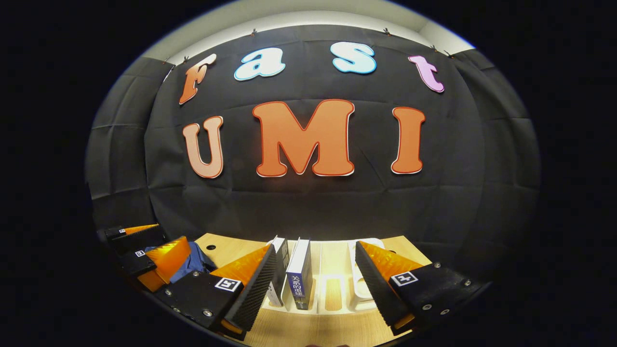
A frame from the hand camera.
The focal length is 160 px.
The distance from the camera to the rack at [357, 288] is 24 centimeters.
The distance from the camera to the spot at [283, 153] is 53 centimeters.
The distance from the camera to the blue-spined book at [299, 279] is 24 centimeters.
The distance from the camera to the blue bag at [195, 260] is 35 centimeters.
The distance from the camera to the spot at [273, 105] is 49 centimeters.
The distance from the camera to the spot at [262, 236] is 69 centimeters.
